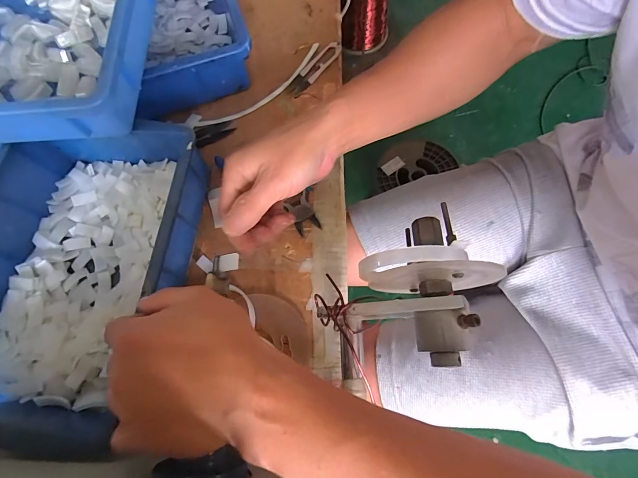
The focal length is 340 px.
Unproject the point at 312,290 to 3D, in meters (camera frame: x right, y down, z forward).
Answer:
(-0.007, 0.054, 0.367)

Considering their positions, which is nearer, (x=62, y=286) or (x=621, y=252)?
(x=621, y=252)

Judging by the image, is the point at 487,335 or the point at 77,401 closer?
the point at 77,401

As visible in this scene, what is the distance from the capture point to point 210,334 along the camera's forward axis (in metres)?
0.200

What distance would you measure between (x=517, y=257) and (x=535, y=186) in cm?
8.5

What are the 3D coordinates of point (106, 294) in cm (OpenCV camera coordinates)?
(-22.4, 5.8, 35.9)

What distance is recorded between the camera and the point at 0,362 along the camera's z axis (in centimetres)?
33.7

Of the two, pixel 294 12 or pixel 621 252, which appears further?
pixel 294 12

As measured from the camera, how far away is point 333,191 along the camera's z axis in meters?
0.403

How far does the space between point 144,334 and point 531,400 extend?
1.237 ft

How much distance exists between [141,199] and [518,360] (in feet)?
1.468

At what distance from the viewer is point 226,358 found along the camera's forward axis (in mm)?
193

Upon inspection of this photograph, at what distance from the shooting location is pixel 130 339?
8.02 inches

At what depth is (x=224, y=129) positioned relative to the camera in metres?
0.434

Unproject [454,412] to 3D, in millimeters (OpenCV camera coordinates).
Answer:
(150, 193, 396)

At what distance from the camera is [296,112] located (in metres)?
0.437

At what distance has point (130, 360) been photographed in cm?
19.8

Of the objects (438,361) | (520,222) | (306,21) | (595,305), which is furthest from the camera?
(306,21)

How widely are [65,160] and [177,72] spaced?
181 mm

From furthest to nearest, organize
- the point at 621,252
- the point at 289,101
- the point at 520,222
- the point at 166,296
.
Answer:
1. the point at 289,101
2. the point at 520,222
3. the point at 621,252
4. the point at 166,296

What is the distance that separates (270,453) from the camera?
0.592 feet

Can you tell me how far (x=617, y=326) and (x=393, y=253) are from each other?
0.250 meters

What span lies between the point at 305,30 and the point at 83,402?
51.7 centimetres
